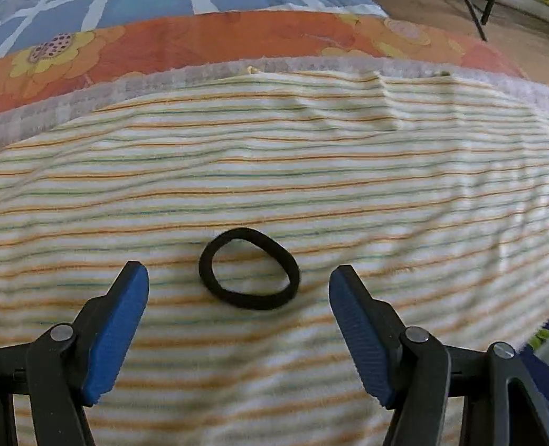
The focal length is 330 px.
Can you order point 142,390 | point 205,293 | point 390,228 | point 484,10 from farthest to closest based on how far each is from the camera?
1. point 484,10
2. point 390,228
3. point 205,293
4. point 142,390

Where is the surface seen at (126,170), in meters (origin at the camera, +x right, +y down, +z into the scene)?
(-0.073, -0.025, 0.149)

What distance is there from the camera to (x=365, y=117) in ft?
0.62

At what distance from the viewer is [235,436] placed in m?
0.10

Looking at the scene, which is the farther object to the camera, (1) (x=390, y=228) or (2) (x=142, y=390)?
(1) (x=390, y=228)

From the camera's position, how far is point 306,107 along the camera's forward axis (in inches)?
7.30

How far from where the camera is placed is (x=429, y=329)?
5.12 inches

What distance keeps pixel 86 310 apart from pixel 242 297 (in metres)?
0.06

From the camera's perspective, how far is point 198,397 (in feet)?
0.35

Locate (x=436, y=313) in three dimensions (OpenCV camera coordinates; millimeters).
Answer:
(76, 43, 134)

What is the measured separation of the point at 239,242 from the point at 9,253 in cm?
11.5

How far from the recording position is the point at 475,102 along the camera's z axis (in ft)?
0.71

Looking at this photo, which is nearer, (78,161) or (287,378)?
(287,378)

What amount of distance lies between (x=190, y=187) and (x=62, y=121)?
0.318 ft

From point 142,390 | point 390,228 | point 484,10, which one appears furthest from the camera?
point 484,10

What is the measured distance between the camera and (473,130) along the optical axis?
200 millimetres

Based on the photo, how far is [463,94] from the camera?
0.716 ft

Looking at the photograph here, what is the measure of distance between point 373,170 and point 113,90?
6.37 inches

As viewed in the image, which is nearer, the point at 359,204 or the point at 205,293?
the point at 205,293

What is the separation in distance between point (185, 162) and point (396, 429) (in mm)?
143

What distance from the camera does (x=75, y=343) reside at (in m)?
0.07

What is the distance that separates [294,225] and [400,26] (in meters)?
0.31

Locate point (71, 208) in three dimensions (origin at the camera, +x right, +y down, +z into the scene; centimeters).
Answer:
(-9.7, -0.5, 13.5)
